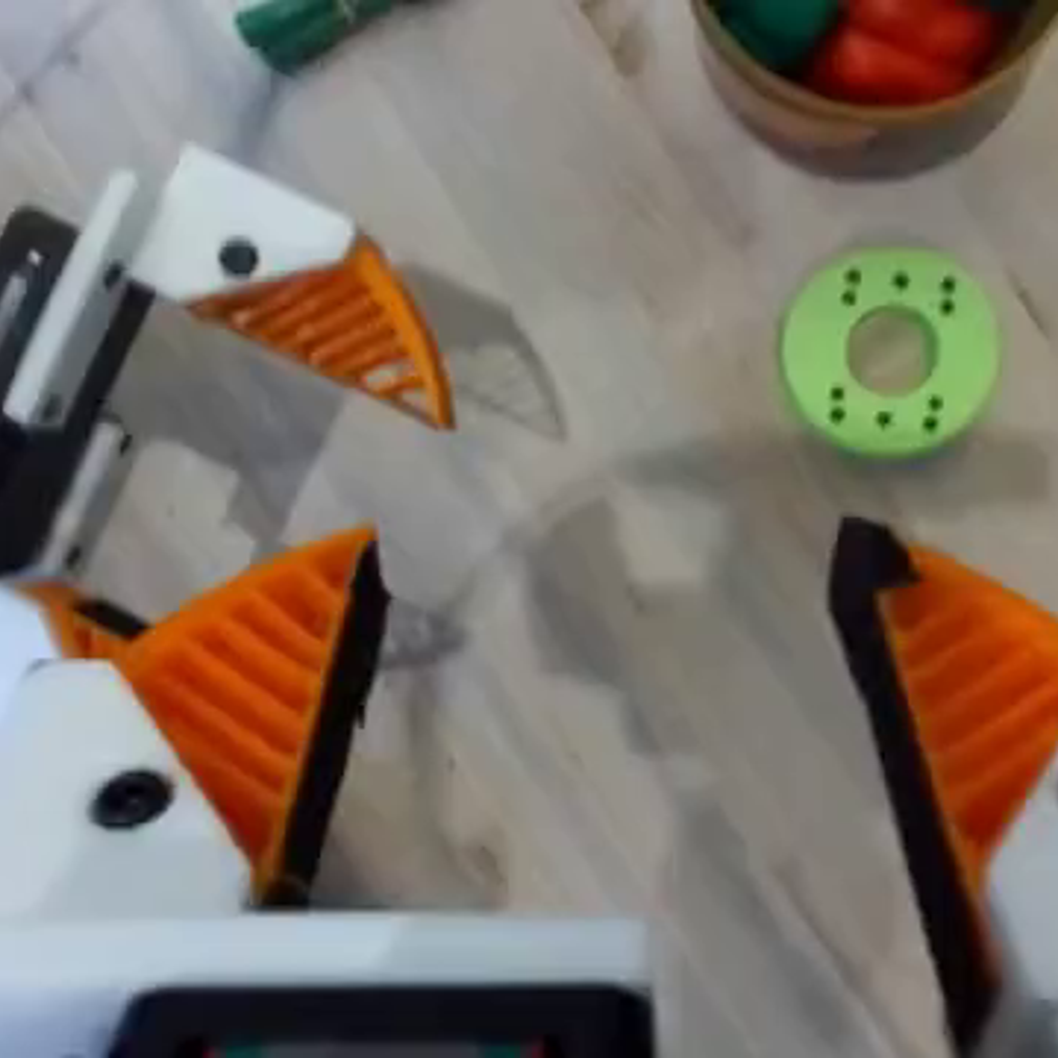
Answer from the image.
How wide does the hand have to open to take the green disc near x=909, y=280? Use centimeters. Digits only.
9
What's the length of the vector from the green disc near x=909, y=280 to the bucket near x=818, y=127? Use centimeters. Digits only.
8
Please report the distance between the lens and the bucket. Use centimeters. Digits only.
39
